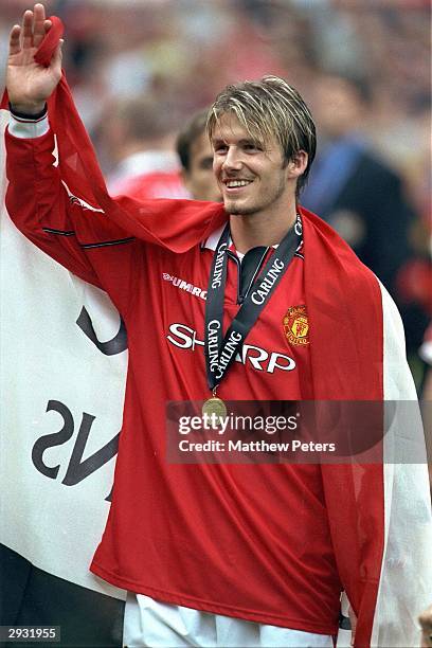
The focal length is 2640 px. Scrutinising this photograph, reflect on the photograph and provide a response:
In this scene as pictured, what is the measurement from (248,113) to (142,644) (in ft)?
5.58

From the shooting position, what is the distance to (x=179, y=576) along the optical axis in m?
8.28

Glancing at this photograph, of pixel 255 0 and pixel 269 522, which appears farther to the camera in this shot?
pixel 255 0

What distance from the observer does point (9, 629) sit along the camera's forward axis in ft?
29.7

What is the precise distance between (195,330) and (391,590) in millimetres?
1040

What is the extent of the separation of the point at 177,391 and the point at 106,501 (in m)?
0.73

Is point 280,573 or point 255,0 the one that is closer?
point 280,573

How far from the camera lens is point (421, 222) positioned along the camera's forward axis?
16047 mm

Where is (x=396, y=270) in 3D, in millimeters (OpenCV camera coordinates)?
(979, -290, 14336)

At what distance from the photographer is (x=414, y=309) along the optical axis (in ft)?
46.8

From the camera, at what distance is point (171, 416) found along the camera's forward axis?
841 cm

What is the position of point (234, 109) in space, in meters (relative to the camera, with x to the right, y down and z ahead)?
(0.06, -0.68, 8.37)

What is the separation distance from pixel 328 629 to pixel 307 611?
15 centimetres

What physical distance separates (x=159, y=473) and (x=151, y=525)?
166 mm

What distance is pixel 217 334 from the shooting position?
323 inches

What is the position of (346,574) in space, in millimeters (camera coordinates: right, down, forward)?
(411, 788, 8312)

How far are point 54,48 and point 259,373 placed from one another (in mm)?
1206

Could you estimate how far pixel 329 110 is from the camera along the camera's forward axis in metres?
16.6

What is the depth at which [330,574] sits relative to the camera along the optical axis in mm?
8445

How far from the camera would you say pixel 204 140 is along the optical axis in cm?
1192

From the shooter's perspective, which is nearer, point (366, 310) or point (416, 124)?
point (366, 310)
